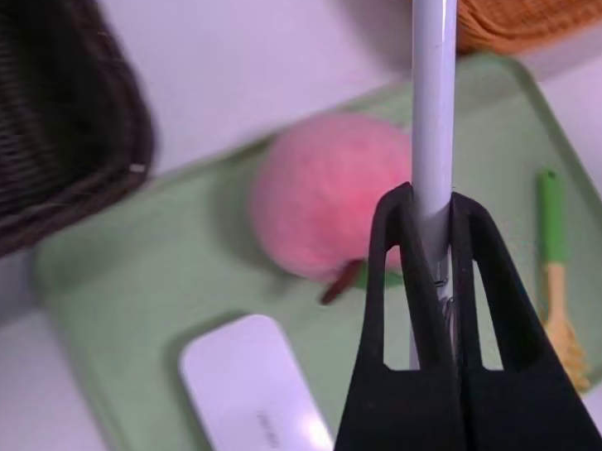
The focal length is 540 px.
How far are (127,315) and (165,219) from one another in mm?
64

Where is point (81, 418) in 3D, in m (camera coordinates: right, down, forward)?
(-0.126, 0.113, 0.337)

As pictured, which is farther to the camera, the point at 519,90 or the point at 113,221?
the point at 519,90

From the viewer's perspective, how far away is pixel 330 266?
0.32 m

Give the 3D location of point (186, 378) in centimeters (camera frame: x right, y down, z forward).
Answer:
(-6.3, 8.7, 31.9)

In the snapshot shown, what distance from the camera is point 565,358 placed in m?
0.37

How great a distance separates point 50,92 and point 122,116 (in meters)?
0.12

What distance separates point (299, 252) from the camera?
12.11 inches

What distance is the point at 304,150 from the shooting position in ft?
1.00

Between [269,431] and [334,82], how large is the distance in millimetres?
248

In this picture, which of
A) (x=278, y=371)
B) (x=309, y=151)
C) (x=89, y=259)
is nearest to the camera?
(x=309, y=151)

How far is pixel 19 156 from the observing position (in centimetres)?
35.6

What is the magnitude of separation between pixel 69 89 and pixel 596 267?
39.5cm

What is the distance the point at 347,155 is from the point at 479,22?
135 millimetres

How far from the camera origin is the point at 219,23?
1.327 ft

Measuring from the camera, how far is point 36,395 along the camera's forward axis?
13.27 inches

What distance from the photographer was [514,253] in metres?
0.39

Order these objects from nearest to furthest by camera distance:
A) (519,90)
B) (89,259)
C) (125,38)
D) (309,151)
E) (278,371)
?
1. (309,151)
2. (278,371)
3. (89,259)
4. (125,38)
5. (519,90)

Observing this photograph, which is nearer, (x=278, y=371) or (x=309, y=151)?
(x=309, y=151)

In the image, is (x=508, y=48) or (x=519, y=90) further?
(x=519, y=90)

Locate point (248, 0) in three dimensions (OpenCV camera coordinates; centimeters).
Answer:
(-3.7, -16.9, 41.1)

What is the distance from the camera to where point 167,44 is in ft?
1.30

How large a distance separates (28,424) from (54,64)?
217 mm
